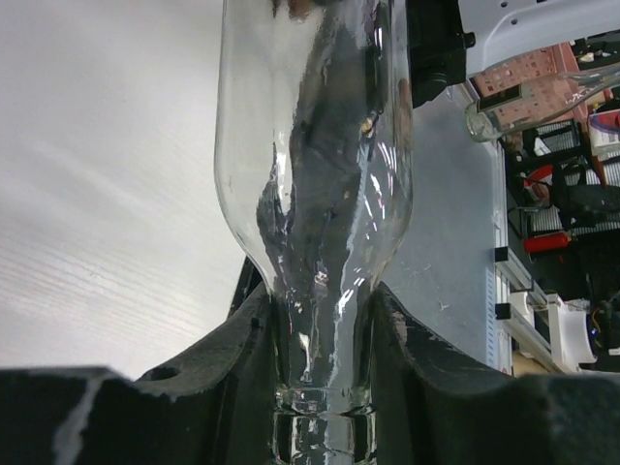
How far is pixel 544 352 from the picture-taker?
819mm

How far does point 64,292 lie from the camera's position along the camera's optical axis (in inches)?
9.35

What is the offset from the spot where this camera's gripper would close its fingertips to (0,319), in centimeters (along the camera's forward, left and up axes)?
(6.5, 15.9, -2.4)

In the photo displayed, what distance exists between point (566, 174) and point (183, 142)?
4.16 metres

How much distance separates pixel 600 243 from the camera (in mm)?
3850

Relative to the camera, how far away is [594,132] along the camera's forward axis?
8.845ft

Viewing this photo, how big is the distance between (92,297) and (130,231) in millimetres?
47

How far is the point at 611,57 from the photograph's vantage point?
30.03 inches

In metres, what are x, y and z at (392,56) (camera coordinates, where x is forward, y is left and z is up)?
(0.121, -0.024, 0.051)

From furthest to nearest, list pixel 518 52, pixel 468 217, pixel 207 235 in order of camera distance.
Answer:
pixel 468 217 → pixel 518 52 → pixel 207 235

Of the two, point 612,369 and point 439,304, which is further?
point 612,369

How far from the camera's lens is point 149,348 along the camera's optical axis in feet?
0.87

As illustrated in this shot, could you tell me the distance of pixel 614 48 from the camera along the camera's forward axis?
765 mm

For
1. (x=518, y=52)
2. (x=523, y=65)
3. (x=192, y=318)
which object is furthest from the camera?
(x=523, y=65)

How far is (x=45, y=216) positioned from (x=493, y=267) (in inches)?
28.25

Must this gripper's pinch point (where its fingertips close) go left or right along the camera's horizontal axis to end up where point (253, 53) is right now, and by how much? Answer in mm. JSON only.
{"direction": "left", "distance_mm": 21}

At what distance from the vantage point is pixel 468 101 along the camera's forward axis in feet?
2.74

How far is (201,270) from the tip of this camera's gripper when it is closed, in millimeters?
177

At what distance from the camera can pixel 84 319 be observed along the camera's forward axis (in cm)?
24.2

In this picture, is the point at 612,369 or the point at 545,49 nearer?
the point at 545,49

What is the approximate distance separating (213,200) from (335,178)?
23.1 cm

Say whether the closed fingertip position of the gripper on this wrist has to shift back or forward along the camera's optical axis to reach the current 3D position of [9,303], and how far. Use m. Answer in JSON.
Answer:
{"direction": "forward", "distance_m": 0.069}

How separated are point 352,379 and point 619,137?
3.34 metres

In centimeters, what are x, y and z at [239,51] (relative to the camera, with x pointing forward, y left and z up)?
(12.0, 2.0, 5.2)

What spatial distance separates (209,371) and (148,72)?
0.941 ft

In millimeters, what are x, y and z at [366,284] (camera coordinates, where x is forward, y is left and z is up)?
(115, -16, -14)
